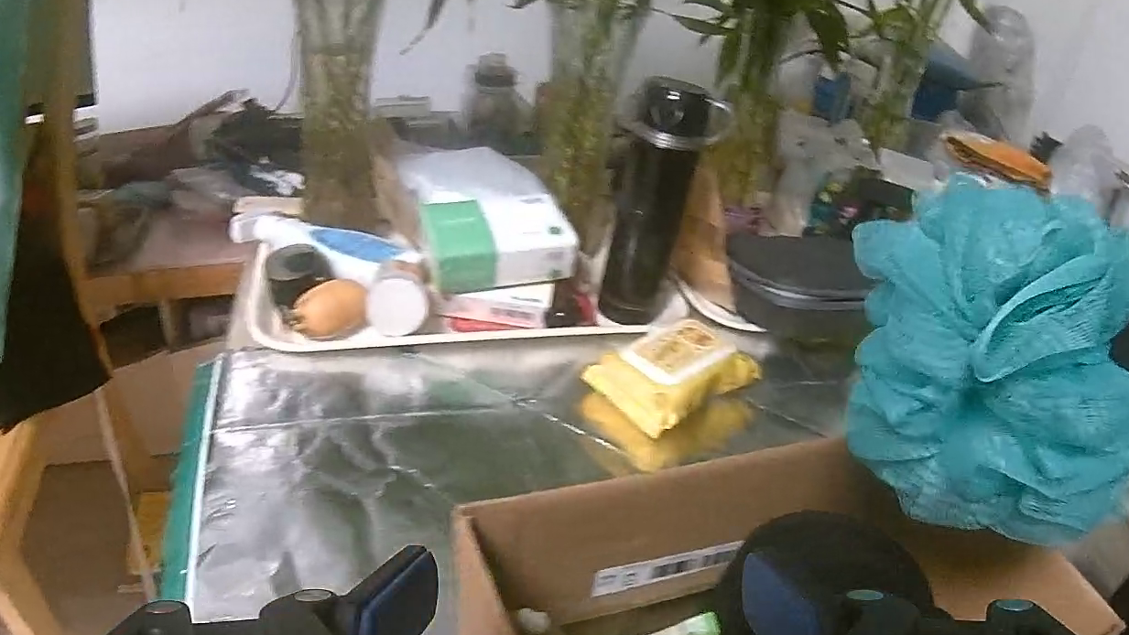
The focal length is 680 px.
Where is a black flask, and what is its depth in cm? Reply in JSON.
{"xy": [653, 207], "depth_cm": 60.1}
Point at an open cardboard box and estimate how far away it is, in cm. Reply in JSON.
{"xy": [653, 518], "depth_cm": 29.1}
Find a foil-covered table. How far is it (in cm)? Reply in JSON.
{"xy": [341, 454], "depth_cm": 47.9}
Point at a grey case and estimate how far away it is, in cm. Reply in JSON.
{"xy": [799, 275], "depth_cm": 65.3}
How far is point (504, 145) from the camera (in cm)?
95.7
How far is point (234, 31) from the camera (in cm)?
91.3
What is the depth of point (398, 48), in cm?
102.6
